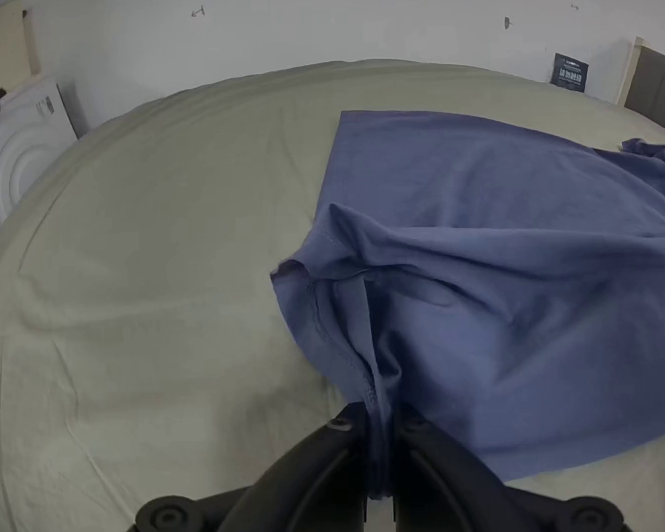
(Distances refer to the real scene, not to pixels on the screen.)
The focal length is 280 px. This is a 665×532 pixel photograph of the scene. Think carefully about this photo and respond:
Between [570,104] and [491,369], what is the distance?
0.69 metres

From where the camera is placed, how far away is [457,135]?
0.836ft

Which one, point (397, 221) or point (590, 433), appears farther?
point (397, 221)

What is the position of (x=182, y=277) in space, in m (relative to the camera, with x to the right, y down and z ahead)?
(-0.100, 0.006, 0.173)

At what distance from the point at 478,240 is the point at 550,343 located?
6.4 cm

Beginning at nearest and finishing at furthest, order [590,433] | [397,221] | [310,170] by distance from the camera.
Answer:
1. [590,433]
2. [397,221]
3. [310,170]

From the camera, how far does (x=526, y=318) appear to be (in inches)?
4.63

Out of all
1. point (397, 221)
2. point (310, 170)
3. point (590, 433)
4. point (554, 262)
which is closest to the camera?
point (590, 433)

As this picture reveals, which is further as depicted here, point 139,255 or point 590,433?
point 139,255

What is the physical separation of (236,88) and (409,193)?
1.882 ft

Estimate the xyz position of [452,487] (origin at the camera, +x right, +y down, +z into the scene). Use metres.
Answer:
(0.026, 0.052, 0.049)

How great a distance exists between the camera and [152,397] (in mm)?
121

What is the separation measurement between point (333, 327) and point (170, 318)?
102mm

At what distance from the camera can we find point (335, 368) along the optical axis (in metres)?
0.12

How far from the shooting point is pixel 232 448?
104 millimetres

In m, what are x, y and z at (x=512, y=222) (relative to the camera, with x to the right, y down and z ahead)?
(0.124, -0.033, 0.169)

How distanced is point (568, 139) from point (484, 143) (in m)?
0.18

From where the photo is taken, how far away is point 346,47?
71.4 centimetres

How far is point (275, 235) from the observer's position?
18.7cm

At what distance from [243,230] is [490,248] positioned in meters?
0.16

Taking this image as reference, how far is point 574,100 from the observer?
0.46 metres

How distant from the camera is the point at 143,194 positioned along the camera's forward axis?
0.26 m

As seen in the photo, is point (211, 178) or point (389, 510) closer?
point (389, 510)
